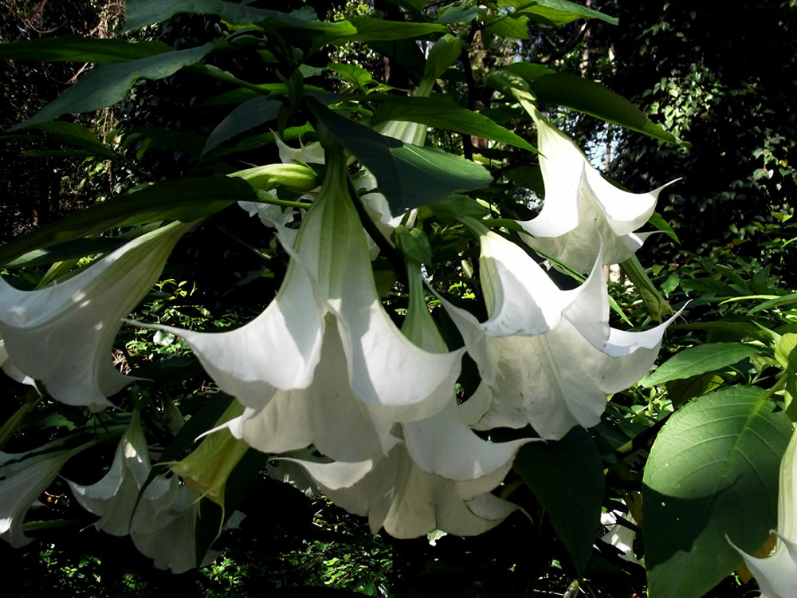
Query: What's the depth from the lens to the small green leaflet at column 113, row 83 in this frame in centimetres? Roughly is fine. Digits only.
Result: 71
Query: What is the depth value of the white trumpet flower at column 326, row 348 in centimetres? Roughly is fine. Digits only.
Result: 69
